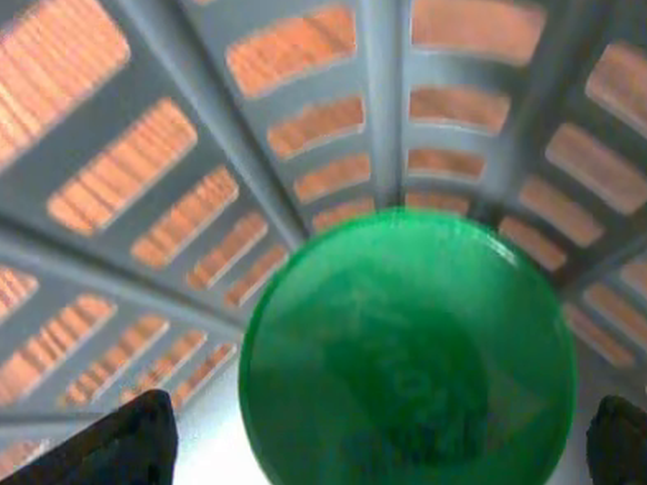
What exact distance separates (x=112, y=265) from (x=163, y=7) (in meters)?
0.049

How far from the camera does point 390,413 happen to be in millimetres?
100

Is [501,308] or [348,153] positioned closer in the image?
[501,308]

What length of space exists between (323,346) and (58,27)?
0.820ft

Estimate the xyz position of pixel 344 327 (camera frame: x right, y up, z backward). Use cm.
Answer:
(0.4, -1.6, -10.4)

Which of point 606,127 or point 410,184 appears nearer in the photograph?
point 606,127

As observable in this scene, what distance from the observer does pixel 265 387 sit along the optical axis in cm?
10.3

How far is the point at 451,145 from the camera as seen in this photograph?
11.7cm

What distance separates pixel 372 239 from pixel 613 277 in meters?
0.066

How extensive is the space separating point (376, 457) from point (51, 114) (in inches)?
9.30

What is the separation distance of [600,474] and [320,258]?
63mm

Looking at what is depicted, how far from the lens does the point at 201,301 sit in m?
0.137

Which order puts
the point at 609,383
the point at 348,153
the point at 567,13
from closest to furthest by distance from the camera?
the point at 567,13 < the point at 348,153 < the point at 609,383

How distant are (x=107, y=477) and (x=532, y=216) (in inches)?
4.22

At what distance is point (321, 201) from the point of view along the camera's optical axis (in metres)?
0.138

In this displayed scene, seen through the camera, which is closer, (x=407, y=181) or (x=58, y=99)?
(x=407, y=181)

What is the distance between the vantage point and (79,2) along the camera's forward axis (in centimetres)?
27.8

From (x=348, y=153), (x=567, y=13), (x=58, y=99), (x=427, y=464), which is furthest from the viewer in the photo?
(x=58, y=99)

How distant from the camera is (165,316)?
0.419 feet

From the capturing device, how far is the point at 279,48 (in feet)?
0.838

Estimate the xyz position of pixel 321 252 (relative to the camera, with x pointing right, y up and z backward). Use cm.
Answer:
(0.0, -0.2, -10.6)

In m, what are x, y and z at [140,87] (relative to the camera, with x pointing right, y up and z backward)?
(-0.024, 0.021, -0.074)

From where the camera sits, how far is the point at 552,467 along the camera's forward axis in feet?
0.302
